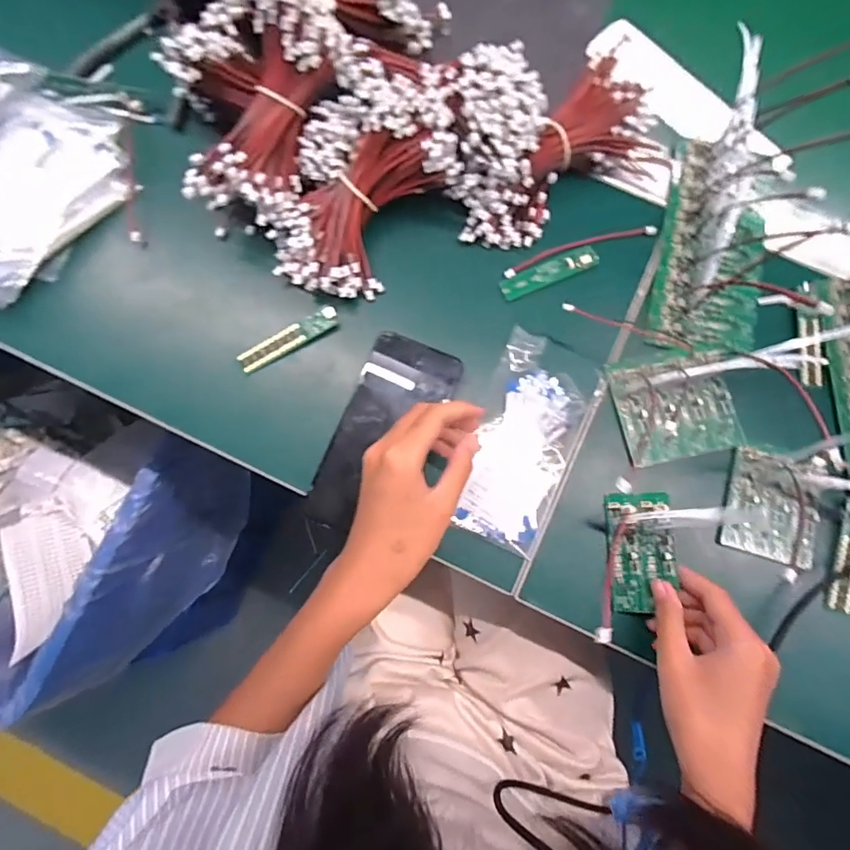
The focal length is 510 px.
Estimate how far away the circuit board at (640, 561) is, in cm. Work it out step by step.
Edge pixels: (635, 493), (646, 616)
Real size ≈ 8.8 cm
Apparent size = √((646 − 635)² + (616 − 493)²) = 123 px
Depth = focal length × real size ÷ apparent size = 510 × 8.8 ÷ 123 = 36.5 cm
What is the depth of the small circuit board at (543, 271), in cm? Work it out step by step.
Edge pixels: (500, 292), (597, 252)
Real size ≈ 8.6 cm
Apparent size = √((597 − 500)² + (292 − 252)²) = 105 px
Depth = focal length × real size ÷ apparent size = 510 × 8.6 ÷ 105 = 41.8 cm
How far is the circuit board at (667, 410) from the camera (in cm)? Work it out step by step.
Edge pixels: (617, 419), (731, 395)
Real size ≈ 9.0 cm
Apparent size = √((731 − 617)² + (419 − 395)²) = 116 px
Depth = focal length × real size ÷ apparent size = 510 × 9.0 ÷ 116 = 39.6 cm
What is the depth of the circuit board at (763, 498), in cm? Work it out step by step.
Edge pixels: (783, 455), (762, 558)
Real size ≈ 7.9 cm
Apparent size = √((783 − 762)² + (558 − 455)²) = 105 px
Depth = focal length × real size ÷ apparent size = 510 × 7.9 ÷ 105 = 38.4 cm
